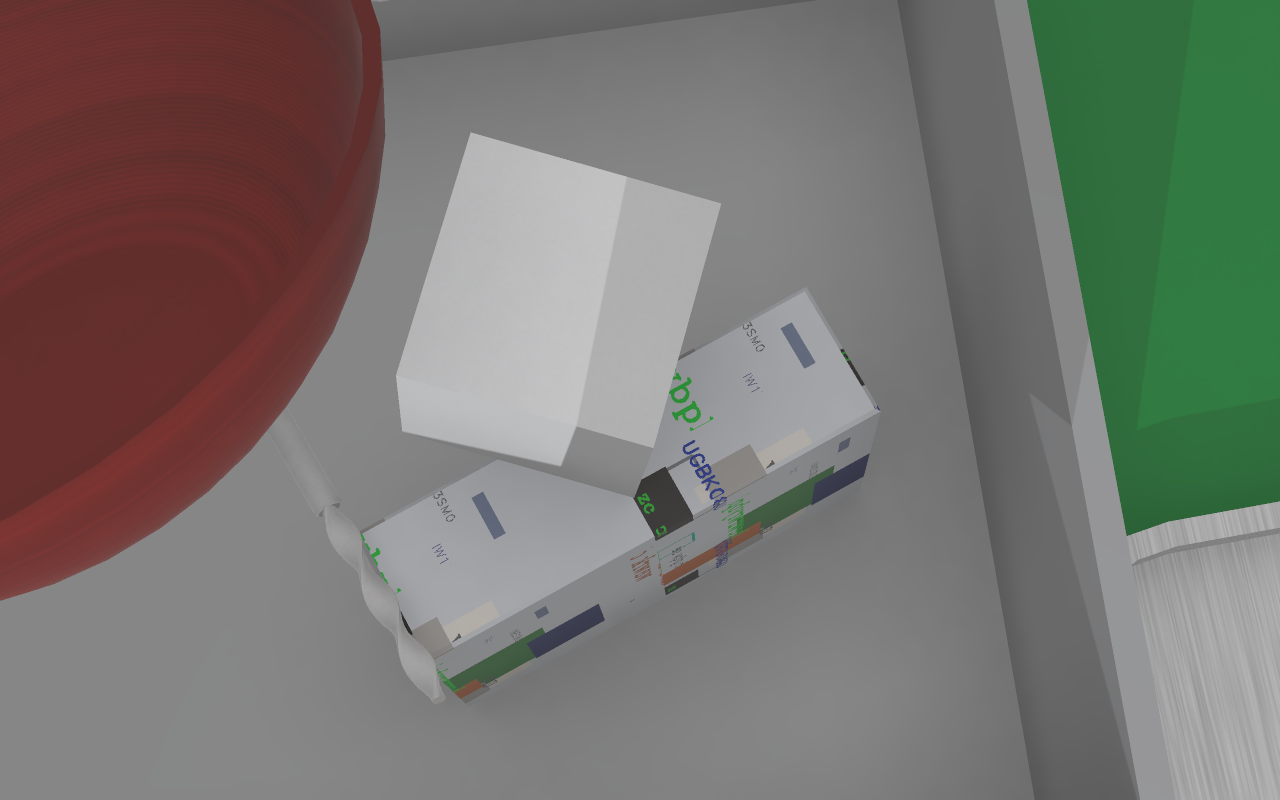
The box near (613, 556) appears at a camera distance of four hundred ten millimetres.
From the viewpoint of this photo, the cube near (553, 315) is three hundred seventy-five millimetres away.
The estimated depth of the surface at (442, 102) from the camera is five hundred seven millimetres.
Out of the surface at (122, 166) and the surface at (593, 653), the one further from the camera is the surface at (593, 653).
